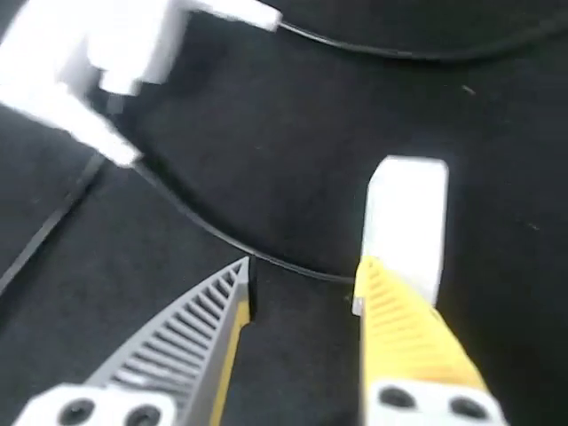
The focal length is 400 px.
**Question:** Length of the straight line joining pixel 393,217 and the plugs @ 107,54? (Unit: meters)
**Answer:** 0.119 m.

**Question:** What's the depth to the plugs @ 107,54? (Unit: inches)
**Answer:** 5.9 in.

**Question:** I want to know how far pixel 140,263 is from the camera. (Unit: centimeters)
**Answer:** 16.2 cm.

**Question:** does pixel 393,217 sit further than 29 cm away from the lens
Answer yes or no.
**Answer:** No.

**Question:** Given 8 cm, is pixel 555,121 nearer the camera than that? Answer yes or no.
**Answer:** No.

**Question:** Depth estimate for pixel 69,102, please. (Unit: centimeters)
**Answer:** 15.4 cm.

